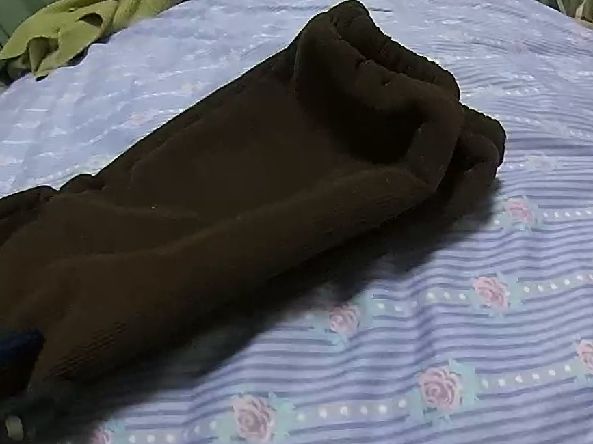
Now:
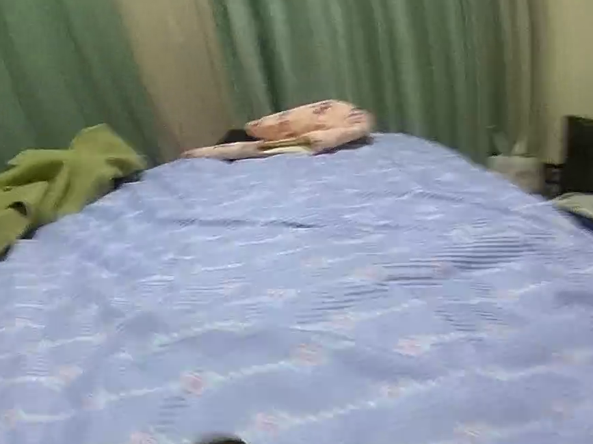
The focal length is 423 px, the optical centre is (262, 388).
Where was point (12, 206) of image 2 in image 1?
[83, 19]
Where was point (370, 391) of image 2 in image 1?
[471, 90]
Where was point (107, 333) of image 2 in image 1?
[227, 62]
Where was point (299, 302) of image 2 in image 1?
hidden
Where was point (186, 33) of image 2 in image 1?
out of view
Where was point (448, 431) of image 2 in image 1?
[536, 120]
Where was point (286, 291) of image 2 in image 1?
hidden
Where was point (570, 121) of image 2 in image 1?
out of view
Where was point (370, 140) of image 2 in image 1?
out of view
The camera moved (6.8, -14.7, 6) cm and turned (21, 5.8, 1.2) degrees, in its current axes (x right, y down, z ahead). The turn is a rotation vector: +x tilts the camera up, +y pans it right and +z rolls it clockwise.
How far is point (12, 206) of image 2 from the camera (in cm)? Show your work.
Same point in image 1: (83, 19)
Lens distortion: too large to triangulate
Depth ≈ 75.2 cm
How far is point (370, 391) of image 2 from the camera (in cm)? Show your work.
Same point in image 1: (471, 90)
Lens distortion: too large to triangulate
Depth ≈ 29.2 cm
